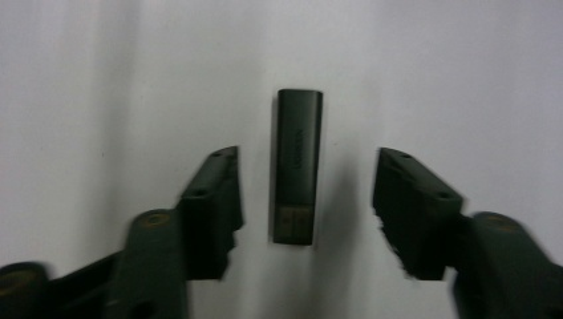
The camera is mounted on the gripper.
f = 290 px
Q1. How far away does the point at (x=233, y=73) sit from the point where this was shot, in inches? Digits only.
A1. 4.8

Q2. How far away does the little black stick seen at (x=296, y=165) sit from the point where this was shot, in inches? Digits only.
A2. 4.5

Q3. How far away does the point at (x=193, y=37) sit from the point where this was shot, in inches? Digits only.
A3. 4.9

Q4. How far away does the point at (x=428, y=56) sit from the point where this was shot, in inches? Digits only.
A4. 4.8

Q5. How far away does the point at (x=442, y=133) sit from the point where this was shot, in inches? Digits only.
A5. 4.8

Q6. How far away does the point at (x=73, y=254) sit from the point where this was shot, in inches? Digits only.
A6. 4.7

